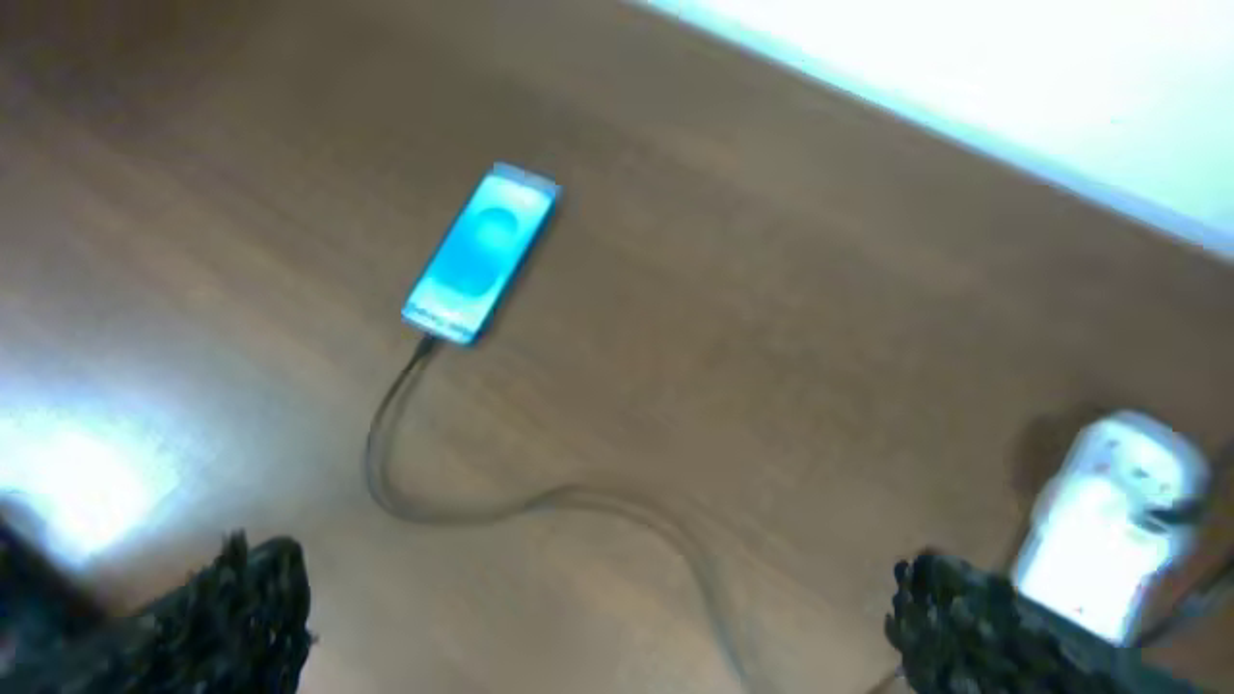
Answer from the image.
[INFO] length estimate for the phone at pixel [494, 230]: 0.172 m
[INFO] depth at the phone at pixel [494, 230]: 0.560 m
